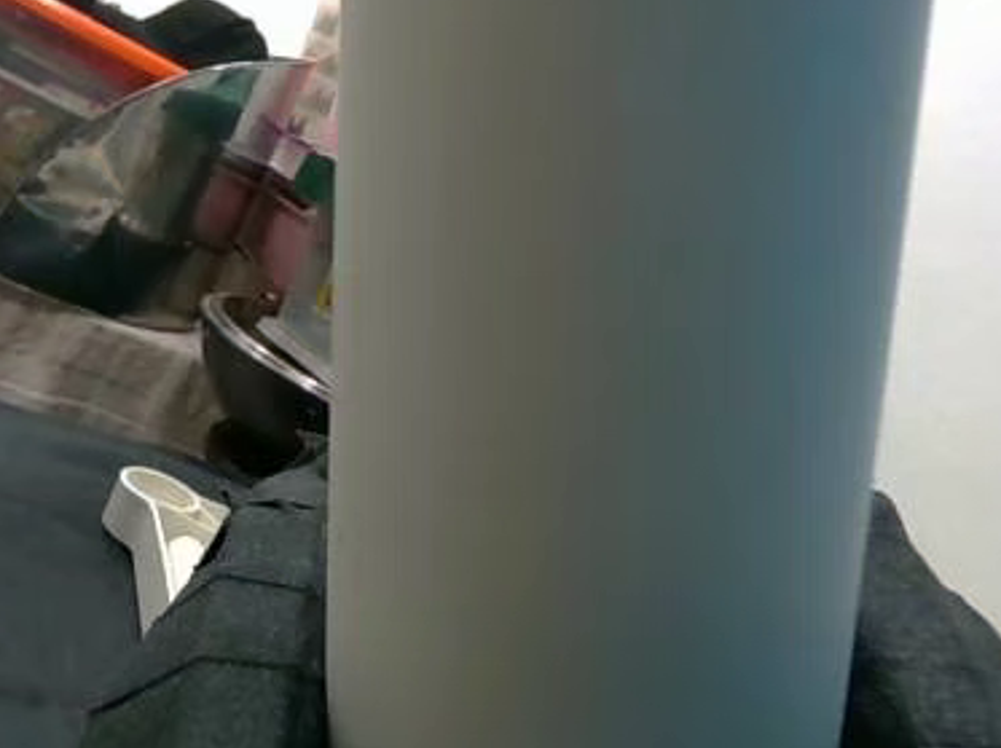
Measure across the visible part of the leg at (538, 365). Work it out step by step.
Physical size ≈ 3.2 cm
Endpoints: (335, 359), (884, 377)
Apparent size = sqrt((884 - 335)^2 + (377 - 359)^2) = 549 px
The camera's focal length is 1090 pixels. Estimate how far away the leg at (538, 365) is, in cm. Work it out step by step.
Distance = focal length * physical size / apparent size = 1090 * 3.2 / 549 = 6.4 cm
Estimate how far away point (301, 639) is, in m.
0.068
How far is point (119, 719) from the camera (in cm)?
6.5
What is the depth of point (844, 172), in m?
0.062
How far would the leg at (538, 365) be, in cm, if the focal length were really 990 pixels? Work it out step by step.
Distance = focal length * physical size / apparent size = 990 * 3.2 / 549 = 5.8 cm
